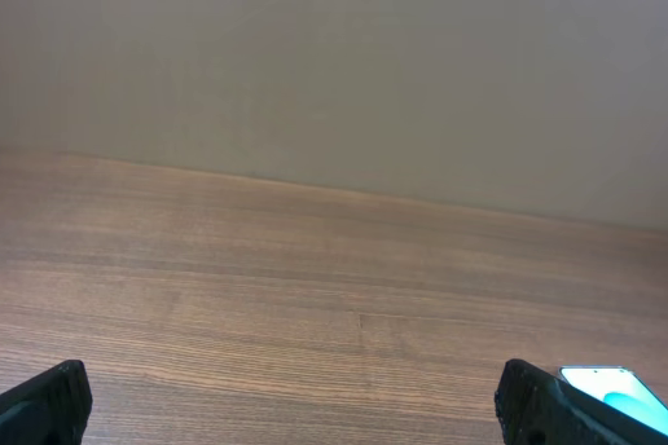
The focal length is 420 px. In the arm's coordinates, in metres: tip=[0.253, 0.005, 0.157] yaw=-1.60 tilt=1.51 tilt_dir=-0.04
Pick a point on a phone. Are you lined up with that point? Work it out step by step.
Phone: pixel (611, 383)
Where the gripper would land if lowered vertically: below the image
Error right in the image ≈ 0.284 m
Error up in the image ≈ 0.170 m
Image right, in the arm's axes = (cos(yaw), sin(yaw)) = (cos(-1.60), sin(-1.60)) = (-0.029, -1.000)
Image up, in the arm's axes = (-sin(yaw), cos(yaw)) = (1.000, -0.029)
Move = error right × image right + error up × image up = 0.284 × (-0.029, -1.000) + 0.170 × (1.000, -0.029) = (0.162, -0.289) m
Target = tip + move = (0.253, 0.005) + (0.162, -0.289) = (0.415, -0.284) m
Length of the move = √(0.162² + (-0.289)²) = 0.331 m
Lined up (within 0.02 m)? 0.331 ≥ 0.02, so no
